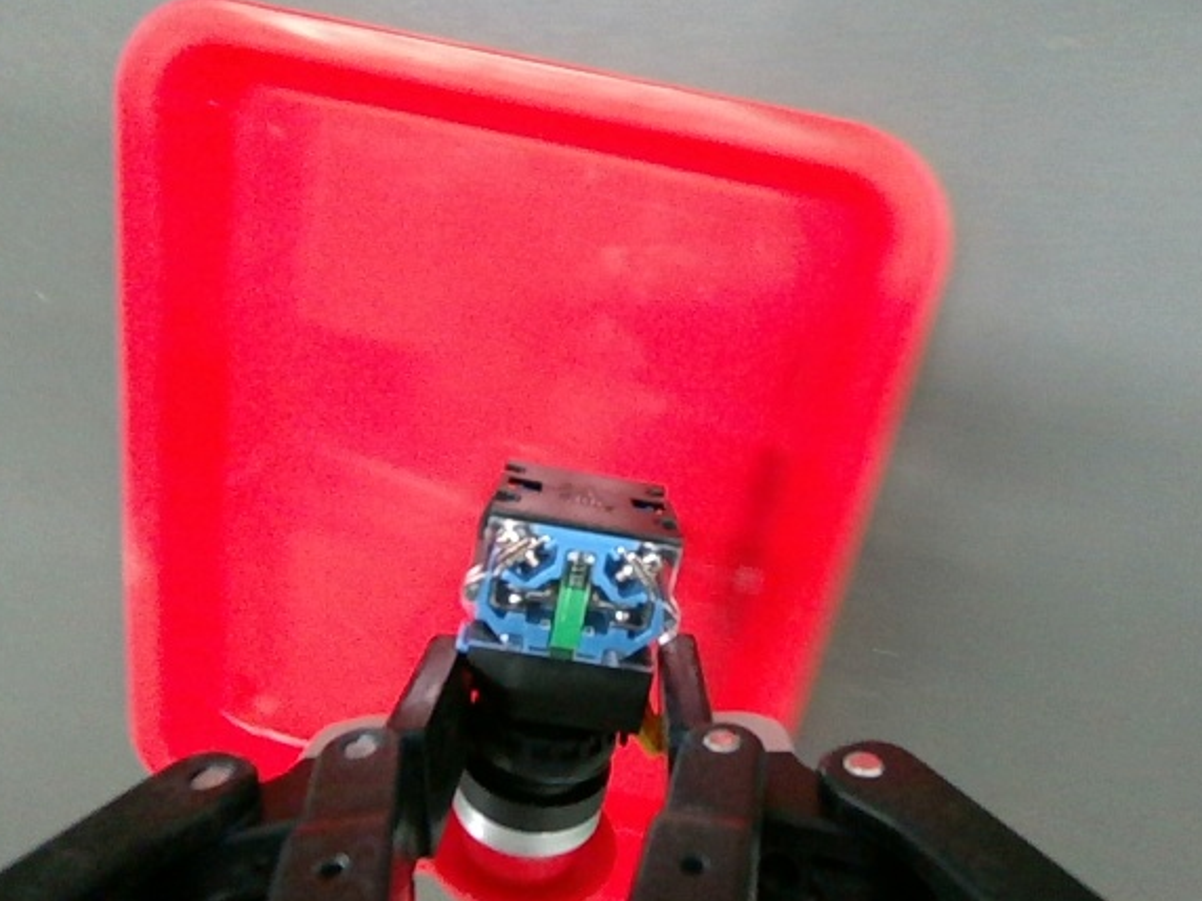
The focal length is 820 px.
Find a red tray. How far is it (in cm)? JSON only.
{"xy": [425, 261], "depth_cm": 29.5}
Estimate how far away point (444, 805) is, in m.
0.140
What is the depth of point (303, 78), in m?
0.272
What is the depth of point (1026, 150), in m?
0.258
